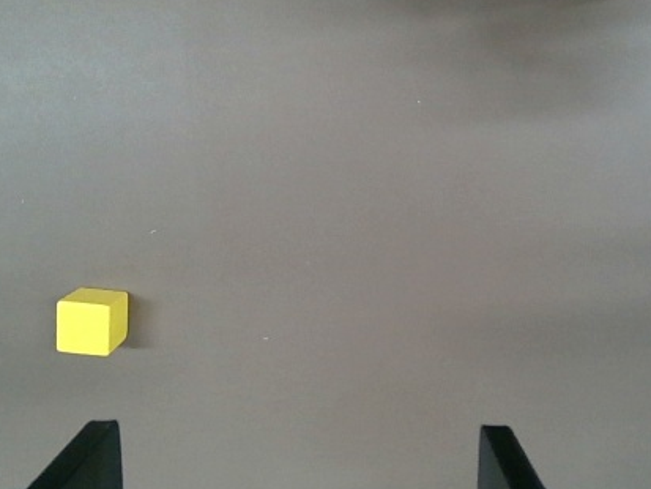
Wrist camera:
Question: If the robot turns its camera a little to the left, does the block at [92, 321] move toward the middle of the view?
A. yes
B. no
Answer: A

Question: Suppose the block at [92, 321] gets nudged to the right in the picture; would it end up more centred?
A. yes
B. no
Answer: A

